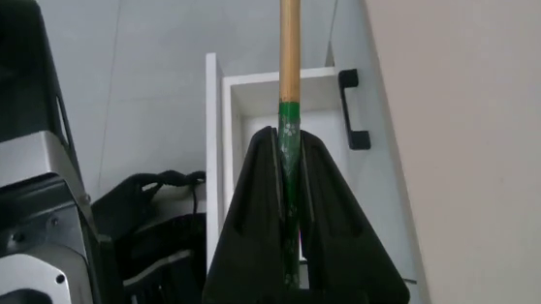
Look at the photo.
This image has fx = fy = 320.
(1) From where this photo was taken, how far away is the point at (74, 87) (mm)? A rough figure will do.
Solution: 1129 mm
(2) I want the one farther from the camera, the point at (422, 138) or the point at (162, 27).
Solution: the point at (162, 27)
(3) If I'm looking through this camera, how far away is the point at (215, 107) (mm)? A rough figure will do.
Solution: 503 mm
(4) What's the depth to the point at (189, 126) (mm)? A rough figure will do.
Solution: 1007 mm
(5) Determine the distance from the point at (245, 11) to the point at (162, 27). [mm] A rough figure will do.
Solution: 320 mm
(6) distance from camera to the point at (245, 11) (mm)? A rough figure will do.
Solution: 1113 mm
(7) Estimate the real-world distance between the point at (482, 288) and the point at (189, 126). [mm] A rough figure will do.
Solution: 932 mm
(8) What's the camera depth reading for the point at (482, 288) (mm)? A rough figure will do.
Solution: 167 mm
